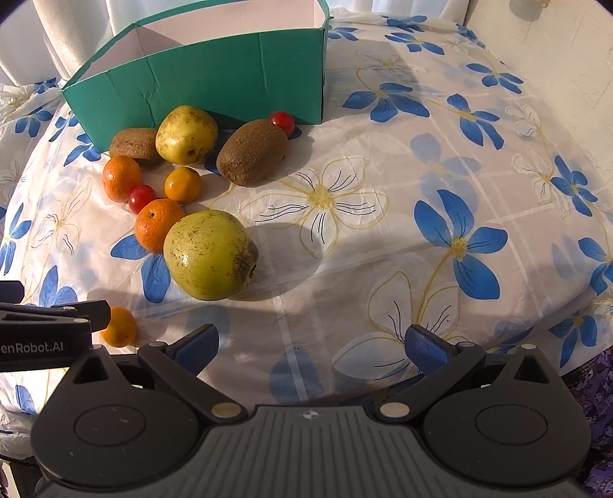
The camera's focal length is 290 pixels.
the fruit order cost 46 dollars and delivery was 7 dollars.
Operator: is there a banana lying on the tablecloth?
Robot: no, there isn't
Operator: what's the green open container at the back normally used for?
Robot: holding or storing things
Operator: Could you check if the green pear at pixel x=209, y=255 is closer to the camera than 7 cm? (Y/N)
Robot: N
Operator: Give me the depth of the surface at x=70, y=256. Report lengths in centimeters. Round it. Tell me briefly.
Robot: Somewhere near 21 cm.
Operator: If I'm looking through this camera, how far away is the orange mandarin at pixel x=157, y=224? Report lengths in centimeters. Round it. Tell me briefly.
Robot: Looks like 19 cm.
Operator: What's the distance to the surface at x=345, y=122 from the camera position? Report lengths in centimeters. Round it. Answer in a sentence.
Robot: I'd say 27 cm.
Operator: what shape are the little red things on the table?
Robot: they're small and round.
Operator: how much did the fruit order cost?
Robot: the fruit order cost 46 dollars.
